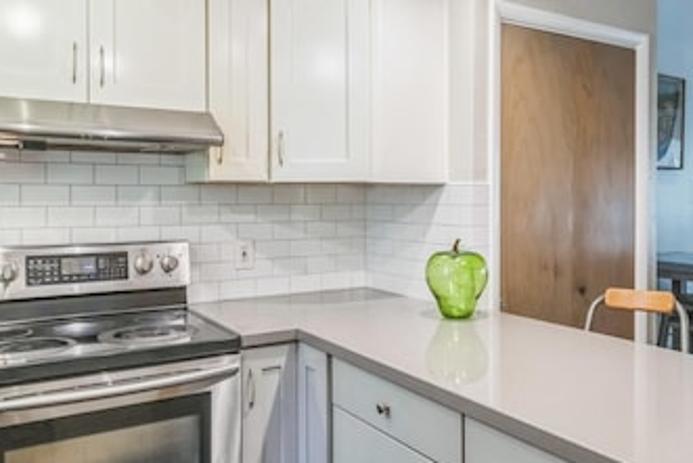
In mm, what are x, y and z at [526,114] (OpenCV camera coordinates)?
(722, -468, 2550)

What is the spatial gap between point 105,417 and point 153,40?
1198mm

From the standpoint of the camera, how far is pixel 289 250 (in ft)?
9.23

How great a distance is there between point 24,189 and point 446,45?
1603mm

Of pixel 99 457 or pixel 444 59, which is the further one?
pixel 444 59

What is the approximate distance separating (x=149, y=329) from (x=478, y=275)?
107 centimetres

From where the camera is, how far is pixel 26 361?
173 cm

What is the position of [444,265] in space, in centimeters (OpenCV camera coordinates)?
(33, 11, 217)

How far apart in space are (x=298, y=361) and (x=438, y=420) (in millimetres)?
731

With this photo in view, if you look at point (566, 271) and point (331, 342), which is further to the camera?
point (566, 271)

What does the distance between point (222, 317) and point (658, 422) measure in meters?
1.51

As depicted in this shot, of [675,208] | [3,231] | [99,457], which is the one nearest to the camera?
[99,457]

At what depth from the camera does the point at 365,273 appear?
2.98 m

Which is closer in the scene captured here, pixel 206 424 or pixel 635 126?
pixel 206 424

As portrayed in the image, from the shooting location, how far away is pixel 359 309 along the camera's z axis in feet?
7.93

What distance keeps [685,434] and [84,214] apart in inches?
79.3

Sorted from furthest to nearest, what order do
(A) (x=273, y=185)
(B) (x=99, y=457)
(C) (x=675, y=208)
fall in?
(C) (x=675, y=208)
(A) (x=273, y=185)
(B) (x=99, y=457)

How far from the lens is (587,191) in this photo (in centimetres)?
275

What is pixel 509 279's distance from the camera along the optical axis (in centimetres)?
252

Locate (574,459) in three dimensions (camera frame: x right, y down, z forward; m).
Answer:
(0.39, 0.39, 1.10)

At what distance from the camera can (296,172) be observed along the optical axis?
2422mm

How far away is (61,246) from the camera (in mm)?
2257

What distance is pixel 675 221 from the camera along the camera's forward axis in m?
4.53
